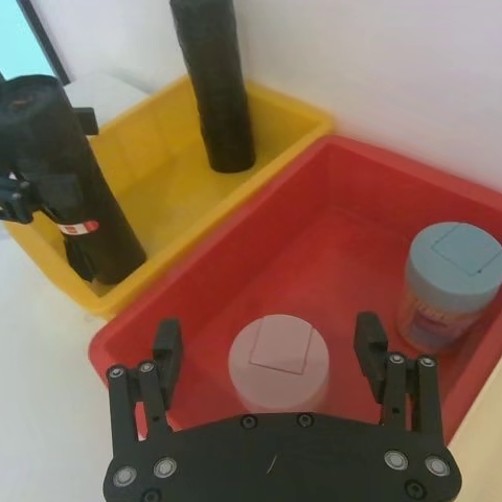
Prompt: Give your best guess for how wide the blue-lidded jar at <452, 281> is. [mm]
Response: I'd put it at 46 millimetres.

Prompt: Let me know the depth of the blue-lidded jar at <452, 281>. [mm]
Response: Approximately 211 millimetres.

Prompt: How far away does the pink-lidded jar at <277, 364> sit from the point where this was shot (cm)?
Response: It's roughly 19.7 centimetres from the lens.

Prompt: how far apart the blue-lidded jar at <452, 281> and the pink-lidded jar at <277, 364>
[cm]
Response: About 10.0 centimetres.

